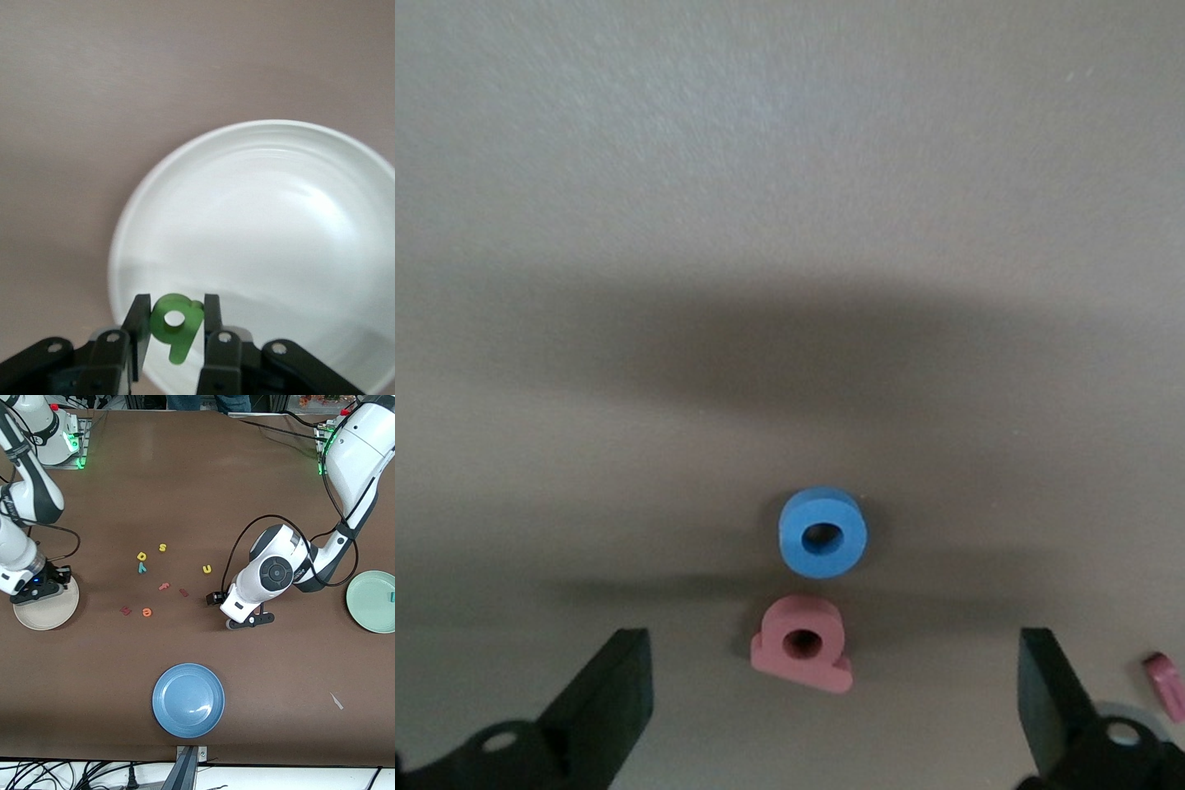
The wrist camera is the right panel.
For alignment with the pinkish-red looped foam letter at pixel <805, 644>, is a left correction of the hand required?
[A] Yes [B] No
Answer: A
